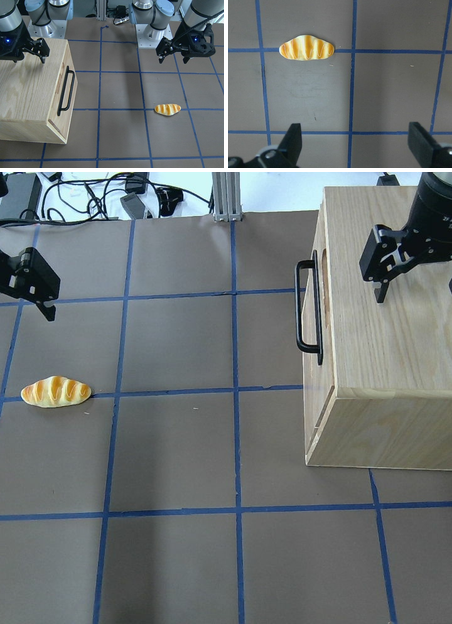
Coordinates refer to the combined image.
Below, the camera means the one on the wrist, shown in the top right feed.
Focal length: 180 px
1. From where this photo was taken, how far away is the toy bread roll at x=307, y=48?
43.2 cm
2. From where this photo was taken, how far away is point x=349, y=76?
48.4 cm
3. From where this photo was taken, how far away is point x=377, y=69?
48.0 cm
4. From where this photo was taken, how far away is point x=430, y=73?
48.2 cm
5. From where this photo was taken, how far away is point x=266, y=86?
49.1 cm
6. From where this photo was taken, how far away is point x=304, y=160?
54.9 cm
